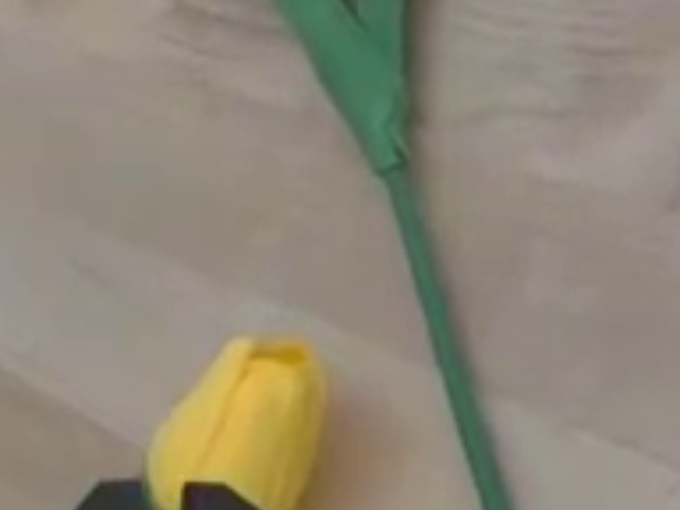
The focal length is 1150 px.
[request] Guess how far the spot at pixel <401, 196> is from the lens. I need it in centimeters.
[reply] 27 centimeters
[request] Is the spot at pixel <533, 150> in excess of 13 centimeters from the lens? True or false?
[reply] True
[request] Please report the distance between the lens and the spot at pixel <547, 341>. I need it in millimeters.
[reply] 251 millimeters
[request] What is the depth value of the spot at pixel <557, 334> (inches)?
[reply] 10 inches
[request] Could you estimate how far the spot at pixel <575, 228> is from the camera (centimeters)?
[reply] 26 centimeters
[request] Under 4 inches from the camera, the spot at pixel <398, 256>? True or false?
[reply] False
